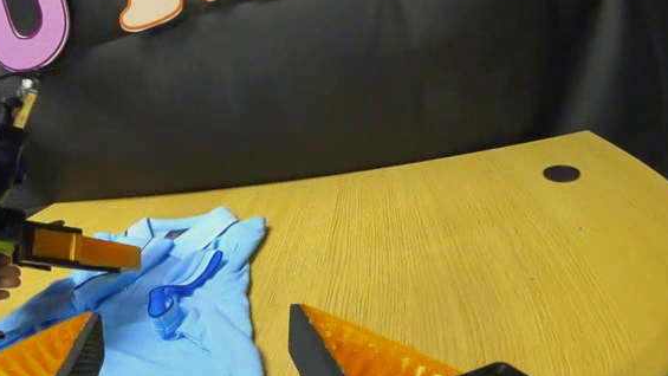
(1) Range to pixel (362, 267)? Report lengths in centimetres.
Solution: 36.1 centimetres, roughly.
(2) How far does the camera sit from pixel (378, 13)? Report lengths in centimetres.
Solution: About 50.9 centimetres from the camera.
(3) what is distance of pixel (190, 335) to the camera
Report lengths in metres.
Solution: Pixel (190, 335) sits about 0.273 metres away.
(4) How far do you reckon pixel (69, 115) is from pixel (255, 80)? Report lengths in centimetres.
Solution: 36.7 centimetres
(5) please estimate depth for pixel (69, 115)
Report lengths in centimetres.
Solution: 55.6 centimetres or so.
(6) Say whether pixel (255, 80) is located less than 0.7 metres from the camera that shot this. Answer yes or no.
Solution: yes
